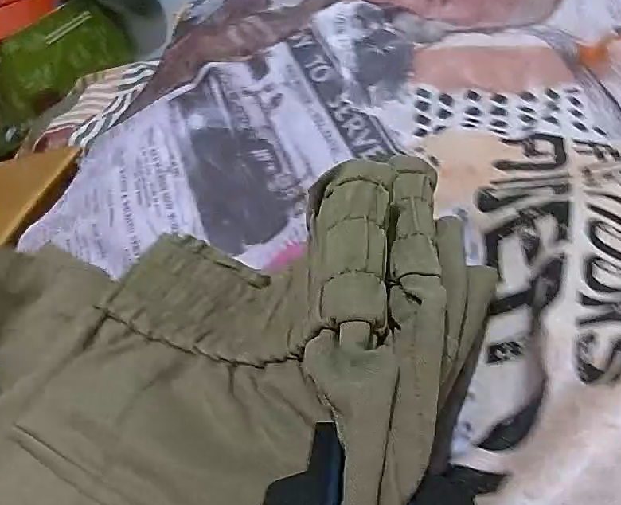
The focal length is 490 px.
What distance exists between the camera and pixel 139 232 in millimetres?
315

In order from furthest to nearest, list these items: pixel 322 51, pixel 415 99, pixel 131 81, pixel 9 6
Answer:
pixel 9 6 → pixel 131 81 → pixel 322 51 → pixel 415 99

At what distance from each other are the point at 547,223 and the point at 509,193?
33 millimetres

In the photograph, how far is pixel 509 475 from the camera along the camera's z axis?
10.6cm

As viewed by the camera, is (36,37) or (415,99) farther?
(36,37)

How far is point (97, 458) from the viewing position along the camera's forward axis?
0.13 meters

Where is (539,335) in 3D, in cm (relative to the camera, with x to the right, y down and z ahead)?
(6.4, 2.2, 12.5)

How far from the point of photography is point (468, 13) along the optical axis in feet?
1.11

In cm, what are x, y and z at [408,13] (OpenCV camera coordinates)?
(7.2, -19.2, 35.3)

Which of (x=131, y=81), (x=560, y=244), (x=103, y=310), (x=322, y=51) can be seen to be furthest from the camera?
(x=131, y=81)

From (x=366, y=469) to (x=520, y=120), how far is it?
0.26 m

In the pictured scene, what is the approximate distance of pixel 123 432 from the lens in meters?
0.14

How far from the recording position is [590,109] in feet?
0.88

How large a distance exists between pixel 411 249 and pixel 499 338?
0.167 feet

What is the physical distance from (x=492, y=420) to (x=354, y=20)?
33.7 cm

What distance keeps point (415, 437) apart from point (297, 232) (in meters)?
0.21

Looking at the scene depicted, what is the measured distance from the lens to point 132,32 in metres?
1.38

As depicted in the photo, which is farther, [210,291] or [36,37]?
[36,37]

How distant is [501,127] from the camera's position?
0.29m

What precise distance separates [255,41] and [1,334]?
0.962 feet

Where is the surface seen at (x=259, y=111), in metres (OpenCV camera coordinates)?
(-0.040, -0.108, 0.361)

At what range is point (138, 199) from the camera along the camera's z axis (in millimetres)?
329

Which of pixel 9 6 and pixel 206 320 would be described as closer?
pixel 206 320
